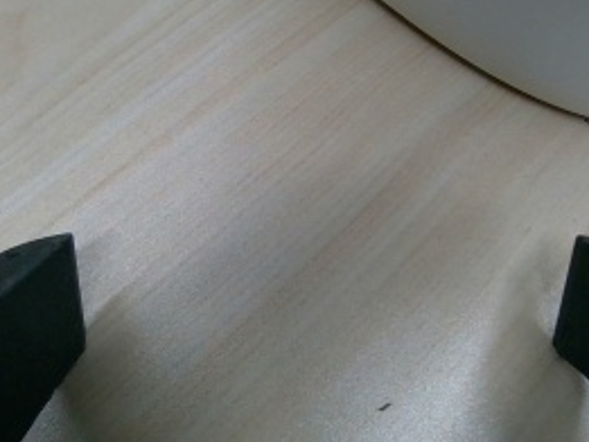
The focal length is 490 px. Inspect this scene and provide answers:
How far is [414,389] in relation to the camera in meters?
0.10

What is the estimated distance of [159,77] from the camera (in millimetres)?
127

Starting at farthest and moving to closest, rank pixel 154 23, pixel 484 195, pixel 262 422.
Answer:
pixel 154 23, pixel 484 195, pixel 262 422

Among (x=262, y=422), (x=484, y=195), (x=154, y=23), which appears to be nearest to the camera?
(x=262, y=422)

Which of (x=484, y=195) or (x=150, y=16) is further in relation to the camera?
(x=150, y=16)

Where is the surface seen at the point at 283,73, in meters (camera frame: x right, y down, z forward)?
(-0.003, -0.039, 0.129)

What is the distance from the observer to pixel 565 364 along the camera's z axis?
9.8cm

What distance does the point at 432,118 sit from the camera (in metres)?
0.12

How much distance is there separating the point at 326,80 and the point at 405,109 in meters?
0.02

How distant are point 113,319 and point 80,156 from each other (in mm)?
42

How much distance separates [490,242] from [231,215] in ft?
0.19

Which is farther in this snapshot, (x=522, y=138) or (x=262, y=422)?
(x=522, y=138)

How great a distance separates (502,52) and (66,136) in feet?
0.36

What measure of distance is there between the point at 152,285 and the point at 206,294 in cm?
1.2

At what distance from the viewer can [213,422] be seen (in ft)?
0.30

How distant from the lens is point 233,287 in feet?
0.34

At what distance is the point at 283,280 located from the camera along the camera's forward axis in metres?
0.10

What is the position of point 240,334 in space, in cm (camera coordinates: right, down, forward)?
(-1.1, 2.3, 9.8)

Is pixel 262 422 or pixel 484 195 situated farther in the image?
pixel 484 195

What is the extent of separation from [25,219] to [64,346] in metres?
0.04

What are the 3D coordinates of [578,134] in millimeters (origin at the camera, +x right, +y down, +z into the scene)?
(70, -21, 123)

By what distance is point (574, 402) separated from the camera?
0.312 feet

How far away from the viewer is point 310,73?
0.425 feet
